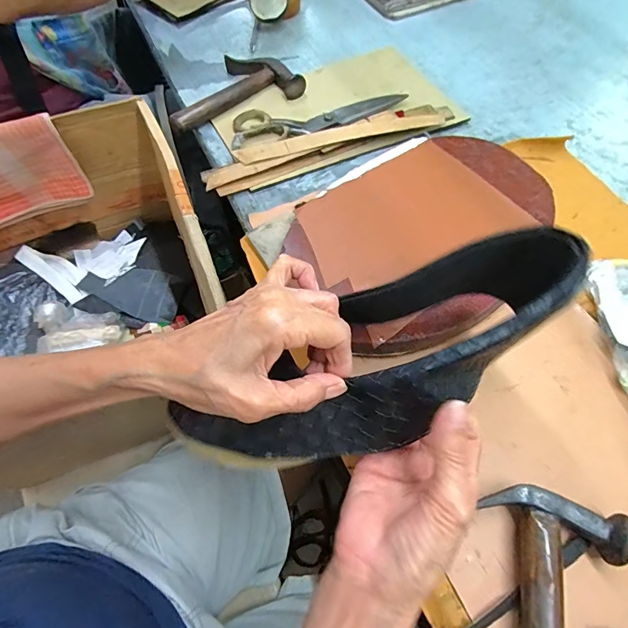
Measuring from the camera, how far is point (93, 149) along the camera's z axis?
1.739 feet

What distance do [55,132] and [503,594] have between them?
2.080 ft

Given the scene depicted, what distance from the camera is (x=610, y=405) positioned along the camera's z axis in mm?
327

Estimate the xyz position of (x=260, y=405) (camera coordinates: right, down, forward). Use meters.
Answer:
(-0.027, 0.047, 0.202)

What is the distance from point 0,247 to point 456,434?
26.84 inches

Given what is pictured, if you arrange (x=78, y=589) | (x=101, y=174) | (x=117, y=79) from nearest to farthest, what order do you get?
(x=78, y=589) < (x=101, y=174) < (x=117, y=79)

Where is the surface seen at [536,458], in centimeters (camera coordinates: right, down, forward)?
(17.3, 11.2, 30.8)

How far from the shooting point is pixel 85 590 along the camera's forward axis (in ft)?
0.97

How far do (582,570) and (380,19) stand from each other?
74.1cm

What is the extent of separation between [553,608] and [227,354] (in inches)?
10.02

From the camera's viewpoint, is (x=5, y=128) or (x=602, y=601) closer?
(x=602, y=601)

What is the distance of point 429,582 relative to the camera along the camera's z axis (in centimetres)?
19.8

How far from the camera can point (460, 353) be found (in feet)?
0.72

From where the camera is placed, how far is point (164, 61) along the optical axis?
0.59 m

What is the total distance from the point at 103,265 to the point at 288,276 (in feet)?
1.53

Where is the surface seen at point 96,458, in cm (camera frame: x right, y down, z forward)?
(-29.1, 19.4, 53.1)

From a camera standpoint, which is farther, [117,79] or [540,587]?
[117,79]

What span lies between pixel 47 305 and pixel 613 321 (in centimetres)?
64.5

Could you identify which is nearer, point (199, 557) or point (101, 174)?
point (199, 557)

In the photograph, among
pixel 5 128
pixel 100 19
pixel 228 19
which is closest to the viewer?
pixel 5 128

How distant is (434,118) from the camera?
48.4 cm

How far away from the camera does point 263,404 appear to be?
0.20 meters

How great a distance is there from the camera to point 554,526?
0.876 feet
